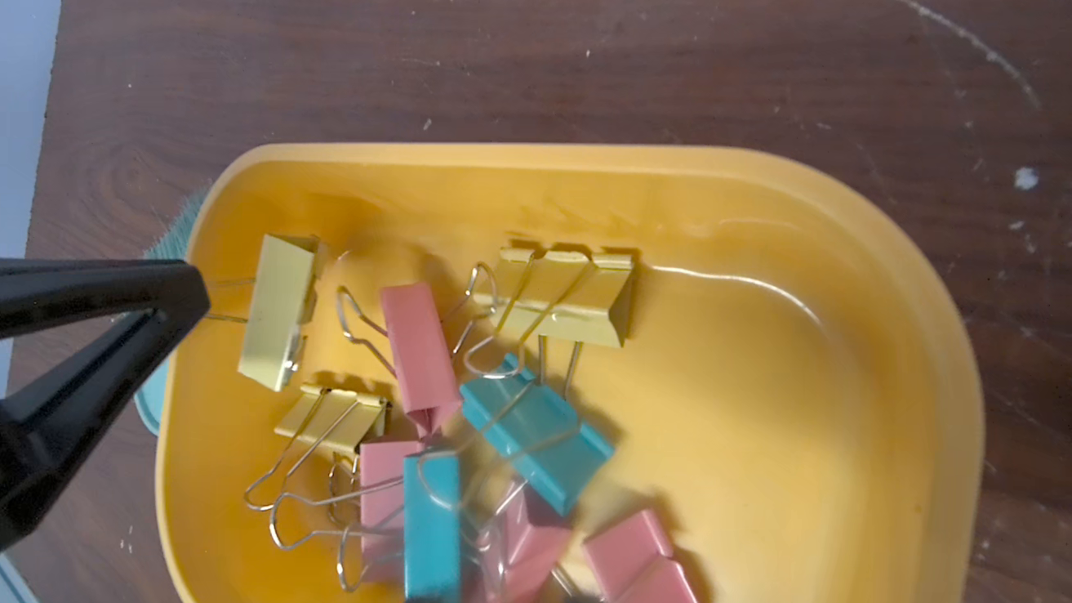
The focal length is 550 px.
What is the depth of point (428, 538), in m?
0.197
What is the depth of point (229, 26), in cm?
33.9
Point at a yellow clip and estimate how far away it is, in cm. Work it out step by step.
Pixel: (574, 284)
Opposite edges: (494, 287), (629, 301)
Apparent size = √((629 − 494)² + (301 − 287)²) = 136 px
Actual size ≈ 5.0 cm
Distance = focal length × actual size / apparent size = 550 × 5.0 / 136 = 20.2 cm
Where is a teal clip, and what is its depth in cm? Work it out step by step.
Pixel: (530, 424)
Opposite edges: (482, 377), (588, 483)
Apparent size = √((588 − 482)² + (483 − 377)²) = 150 px
Actual size ≈ 5.0 cm
Distance = focal length × actual size / apparent size = 550 × 5.0 / 150 = 18.3 cm
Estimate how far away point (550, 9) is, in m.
0.215
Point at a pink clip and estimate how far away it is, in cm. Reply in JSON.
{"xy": [421, 356], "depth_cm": 21.5}
